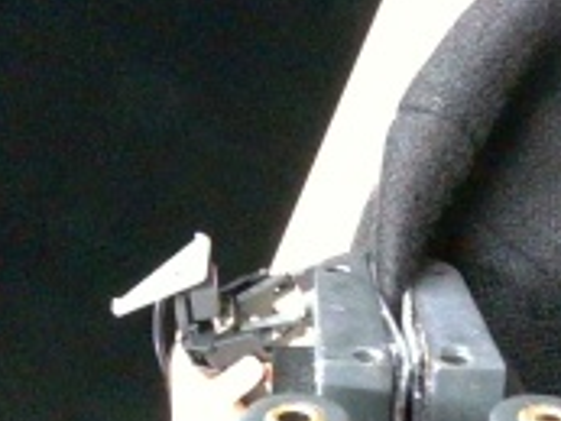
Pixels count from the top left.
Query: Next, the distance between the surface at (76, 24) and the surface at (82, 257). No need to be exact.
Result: 0.4 metres
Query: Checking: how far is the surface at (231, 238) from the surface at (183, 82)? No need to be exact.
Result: 0.3 metres
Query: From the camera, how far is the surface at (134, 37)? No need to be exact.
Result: 1.4 metres
